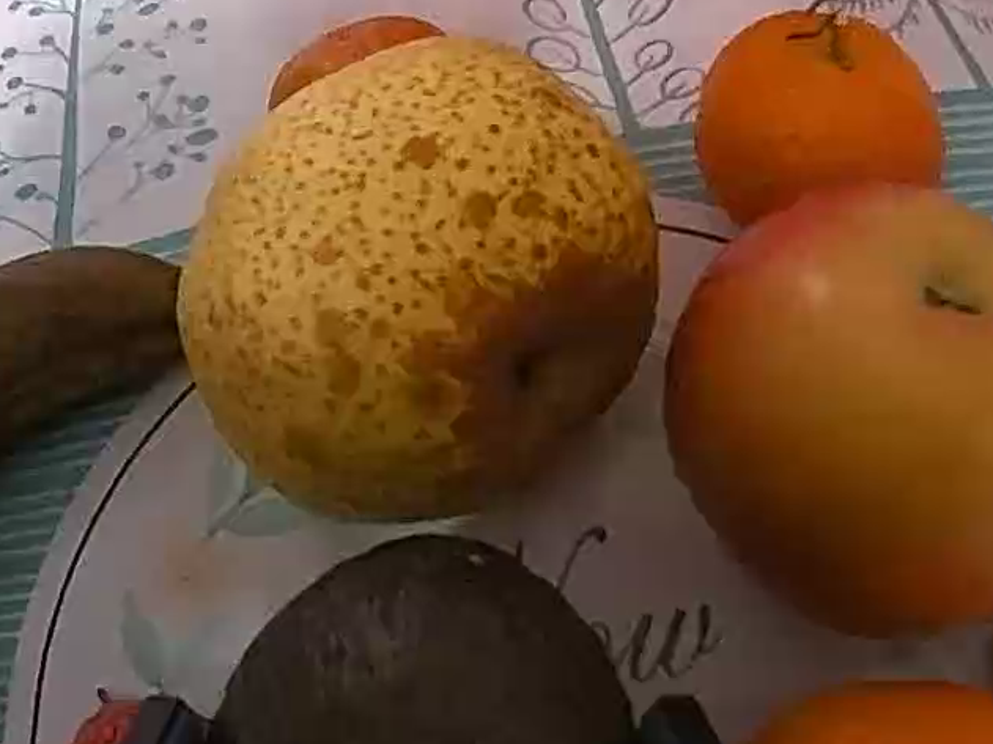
versus the apple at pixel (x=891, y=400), the browned banana in camera depth: farther
Left/right direction to push the yellow pear to the apple: right.
If the apple were picked up and set down at the browned banana, it would have traveled across the image to the left.
Along the image's vertical axis, the apple is displaced from the yellow pear in this direction: down.
